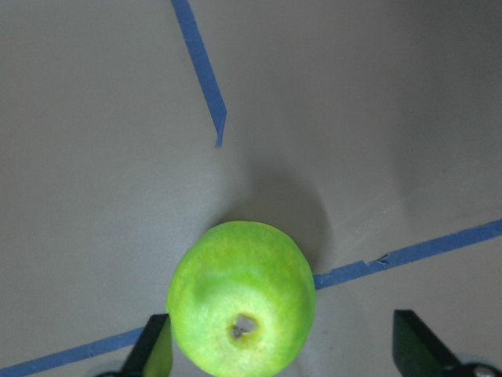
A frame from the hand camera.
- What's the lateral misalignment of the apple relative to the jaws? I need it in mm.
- 17 mm to the left
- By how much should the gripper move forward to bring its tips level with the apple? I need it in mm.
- 5 mm
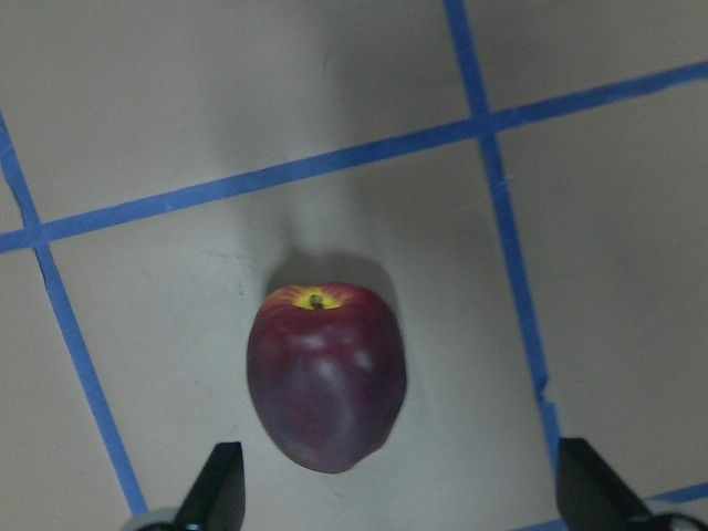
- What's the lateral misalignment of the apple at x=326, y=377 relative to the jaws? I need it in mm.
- 26 mm to the left
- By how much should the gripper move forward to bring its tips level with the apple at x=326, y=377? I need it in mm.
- 68 mm
